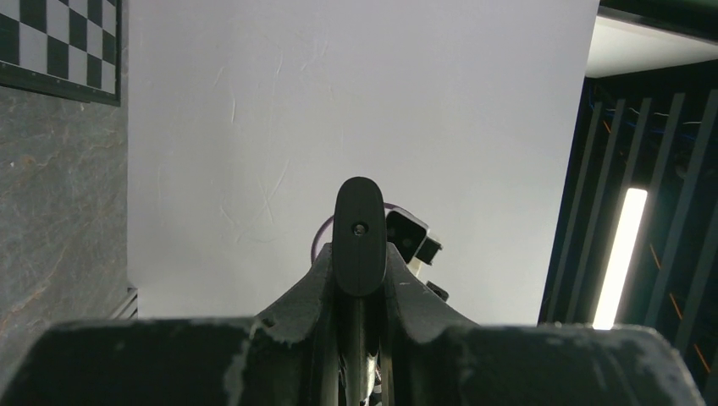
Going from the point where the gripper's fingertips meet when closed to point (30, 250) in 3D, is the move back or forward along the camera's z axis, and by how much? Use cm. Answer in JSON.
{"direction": "forward", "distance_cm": 24.0}

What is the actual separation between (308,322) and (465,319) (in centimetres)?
3.2

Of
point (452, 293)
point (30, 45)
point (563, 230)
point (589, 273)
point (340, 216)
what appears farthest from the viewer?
point (563, 230)

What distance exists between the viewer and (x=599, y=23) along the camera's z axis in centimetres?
124.0

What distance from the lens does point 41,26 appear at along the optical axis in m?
0.33

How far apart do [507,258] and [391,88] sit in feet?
1.60

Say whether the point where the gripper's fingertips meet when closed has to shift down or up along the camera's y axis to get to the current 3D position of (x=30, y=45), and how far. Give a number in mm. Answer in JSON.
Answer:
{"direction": "up", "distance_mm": 155}

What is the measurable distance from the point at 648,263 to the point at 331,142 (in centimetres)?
193.5

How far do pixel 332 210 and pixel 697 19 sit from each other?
1445mm

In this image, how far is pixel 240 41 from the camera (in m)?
0.67

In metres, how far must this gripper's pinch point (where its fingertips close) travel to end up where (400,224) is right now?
0.20

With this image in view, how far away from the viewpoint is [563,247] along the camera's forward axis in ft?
7.47

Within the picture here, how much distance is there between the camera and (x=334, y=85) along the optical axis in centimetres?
71.9

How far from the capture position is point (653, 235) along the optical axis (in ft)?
5.97

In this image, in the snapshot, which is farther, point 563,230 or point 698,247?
point 563,230

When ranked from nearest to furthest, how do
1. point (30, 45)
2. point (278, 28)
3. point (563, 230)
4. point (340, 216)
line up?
1. point (340, 216)
2. point (30, 45)
3. point (278, 28)
4. point (563, 230)

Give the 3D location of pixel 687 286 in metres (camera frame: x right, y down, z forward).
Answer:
(1.542, 0.392, 1.729)

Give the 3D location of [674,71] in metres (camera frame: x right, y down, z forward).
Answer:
(1.484, -0.637, 1.737)

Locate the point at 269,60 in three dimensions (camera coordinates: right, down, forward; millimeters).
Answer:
(-178, -270, 683)

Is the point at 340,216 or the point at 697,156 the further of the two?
the point at 697,156

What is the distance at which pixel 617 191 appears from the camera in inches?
79.69

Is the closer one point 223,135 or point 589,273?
point 223,135

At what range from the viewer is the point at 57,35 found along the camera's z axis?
346 mm

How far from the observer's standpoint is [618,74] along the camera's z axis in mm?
1987

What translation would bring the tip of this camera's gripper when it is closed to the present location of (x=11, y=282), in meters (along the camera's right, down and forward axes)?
(-0.354, 0.061, 0.216)

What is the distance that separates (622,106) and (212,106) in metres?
2.15

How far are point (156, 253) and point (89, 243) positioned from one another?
188 millimetres
